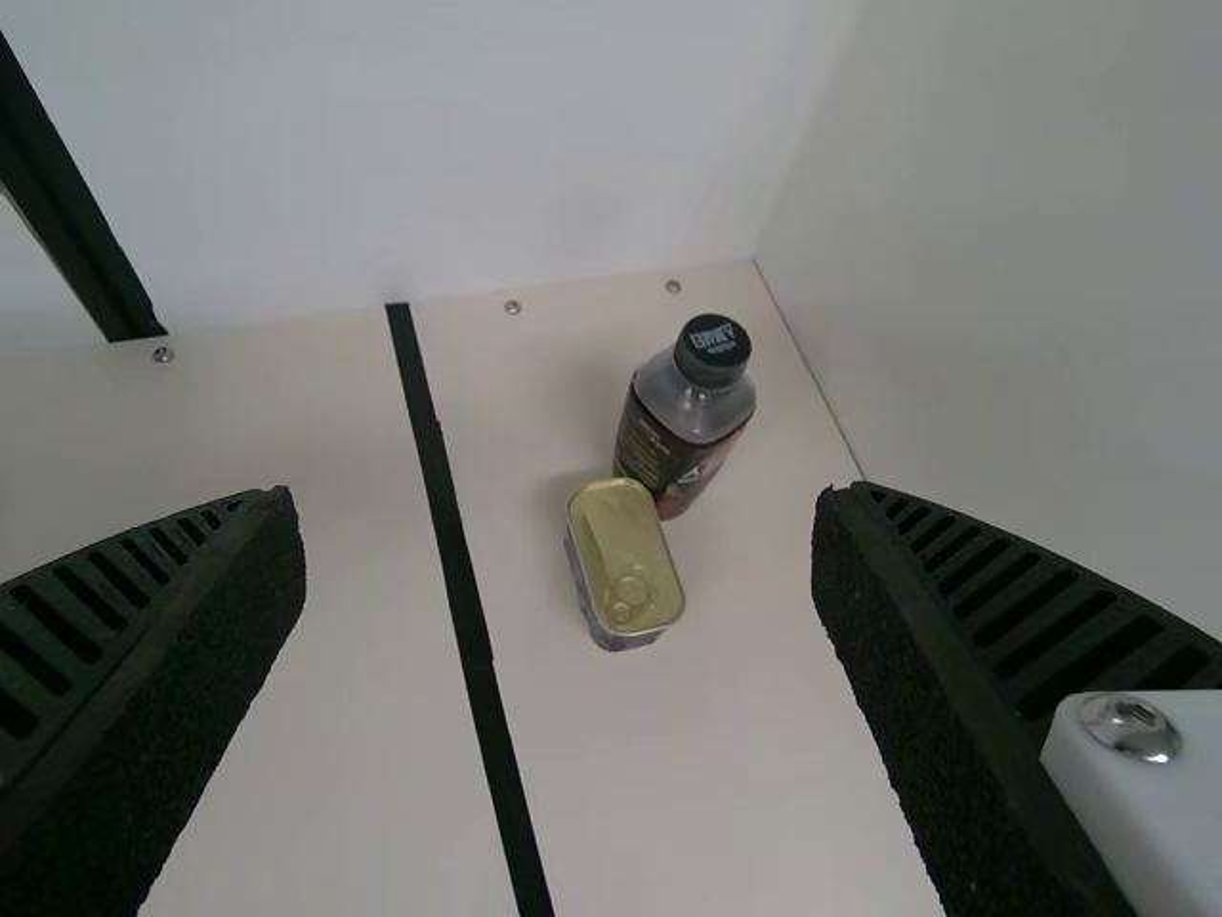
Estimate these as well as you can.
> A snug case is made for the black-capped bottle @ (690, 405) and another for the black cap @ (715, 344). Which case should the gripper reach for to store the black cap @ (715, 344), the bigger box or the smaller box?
The smaller box.
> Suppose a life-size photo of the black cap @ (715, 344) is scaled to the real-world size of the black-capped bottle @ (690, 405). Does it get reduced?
No.
